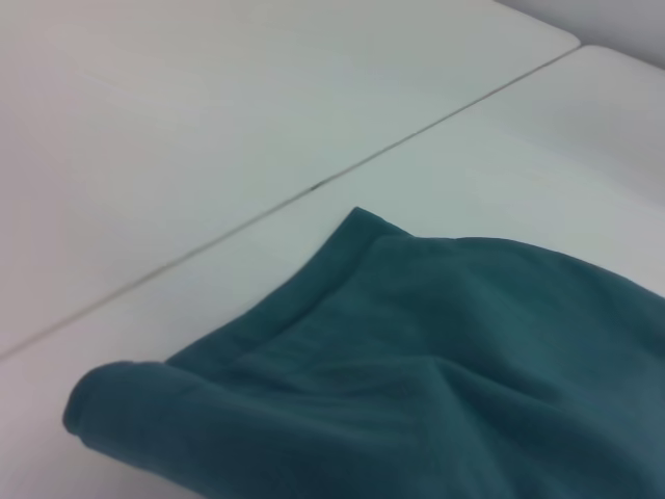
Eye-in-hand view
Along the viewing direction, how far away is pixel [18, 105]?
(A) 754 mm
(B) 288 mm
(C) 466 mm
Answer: (C)
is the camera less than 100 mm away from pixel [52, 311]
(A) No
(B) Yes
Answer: (A)
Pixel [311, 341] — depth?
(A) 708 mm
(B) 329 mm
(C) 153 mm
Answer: (B)
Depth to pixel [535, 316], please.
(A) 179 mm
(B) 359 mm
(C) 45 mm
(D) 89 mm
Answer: (B)
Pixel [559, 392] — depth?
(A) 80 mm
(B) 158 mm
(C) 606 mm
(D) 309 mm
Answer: (D)
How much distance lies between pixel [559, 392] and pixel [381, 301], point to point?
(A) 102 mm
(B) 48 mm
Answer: (A)
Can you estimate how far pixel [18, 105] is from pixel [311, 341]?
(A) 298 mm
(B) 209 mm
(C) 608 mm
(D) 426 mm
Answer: (A)
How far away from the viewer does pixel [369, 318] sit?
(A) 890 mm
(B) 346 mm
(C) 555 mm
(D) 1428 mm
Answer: (B)
